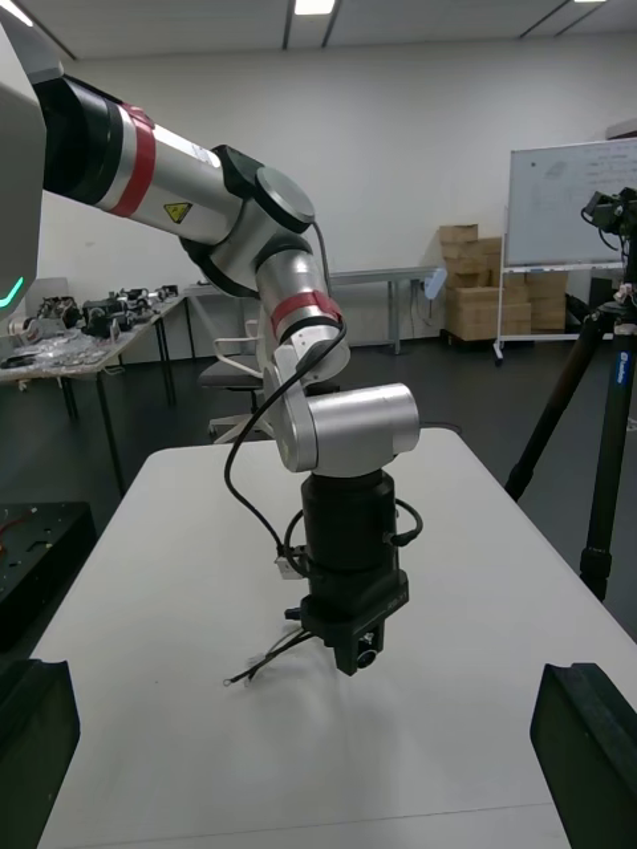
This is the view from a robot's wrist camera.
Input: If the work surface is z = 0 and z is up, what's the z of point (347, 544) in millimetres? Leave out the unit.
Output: 209
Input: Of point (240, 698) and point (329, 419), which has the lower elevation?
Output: point (240, 698)
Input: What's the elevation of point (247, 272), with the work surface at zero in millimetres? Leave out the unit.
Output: 434
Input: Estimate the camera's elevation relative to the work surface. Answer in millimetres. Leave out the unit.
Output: 465
